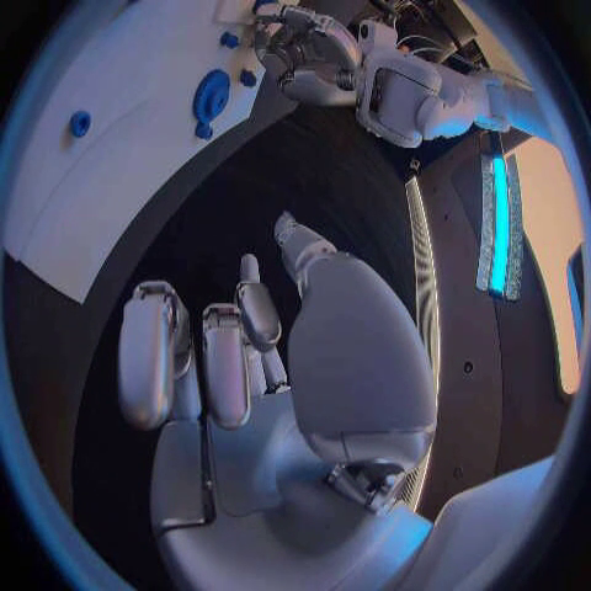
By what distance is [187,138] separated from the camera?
162mm

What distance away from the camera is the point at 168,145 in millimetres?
137

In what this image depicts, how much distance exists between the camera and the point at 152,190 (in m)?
0.154

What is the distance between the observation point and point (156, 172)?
146 mm
